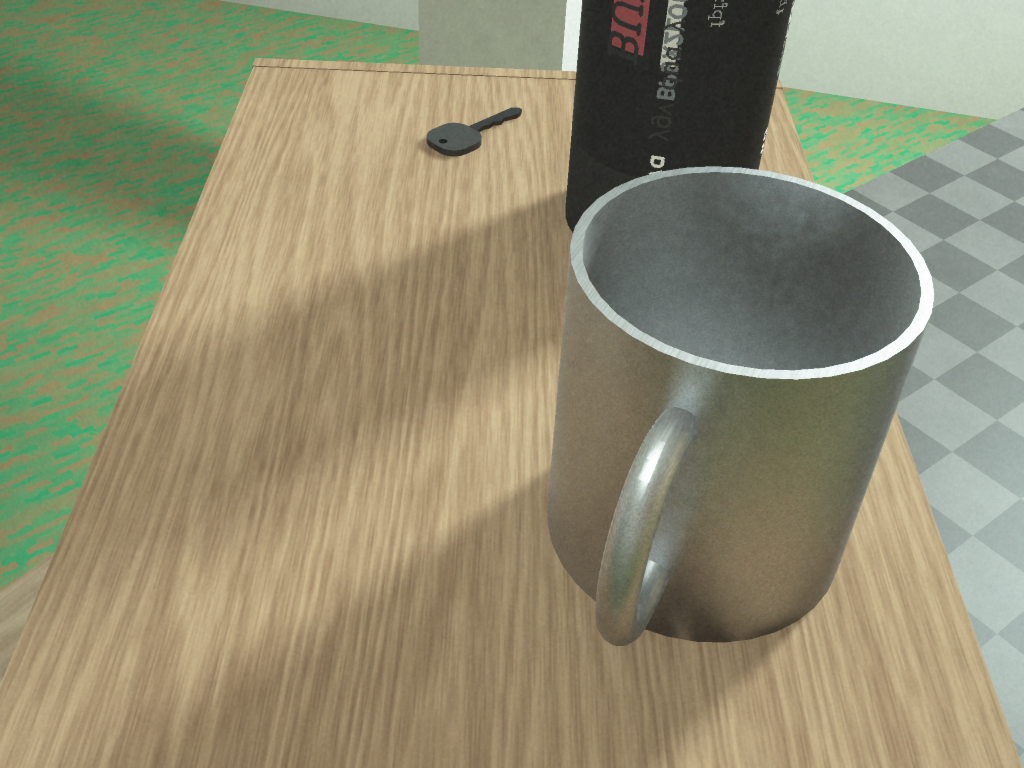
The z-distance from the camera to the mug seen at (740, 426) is 26 centimeters.
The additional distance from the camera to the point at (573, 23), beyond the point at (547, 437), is 139 centimeters.
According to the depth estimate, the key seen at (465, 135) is 51 centimeters from the camera.
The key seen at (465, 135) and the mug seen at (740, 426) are 29 centimeters apart.
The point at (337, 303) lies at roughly 42 centimeters from the camera.
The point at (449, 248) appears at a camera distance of 45 centimeters.
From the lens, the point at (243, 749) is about 28 centimeters away.
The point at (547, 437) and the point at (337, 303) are 10 centimeters apart.
